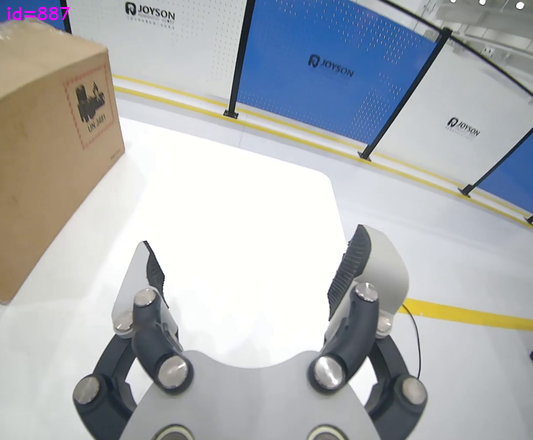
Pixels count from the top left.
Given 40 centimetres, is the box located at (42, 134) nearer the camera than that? yes
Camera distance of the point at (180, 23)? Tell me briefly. About 157.1 centimetres.
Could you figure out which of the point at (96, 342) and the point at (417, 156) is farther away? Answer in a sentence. I think the point at (417, 156).
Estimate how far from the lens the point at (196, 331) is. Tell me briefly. Somewhere near 22.9 centimetres.
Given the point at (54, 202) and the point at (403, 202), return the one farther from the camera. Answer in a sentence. It would be the point at (403, 202).
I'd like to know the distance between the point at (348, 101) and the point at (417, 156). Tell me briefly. Roughly 105.5 centimetres in a straight line.
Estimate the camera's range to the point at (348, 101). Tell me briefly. 195.3 centimetres, roughly.
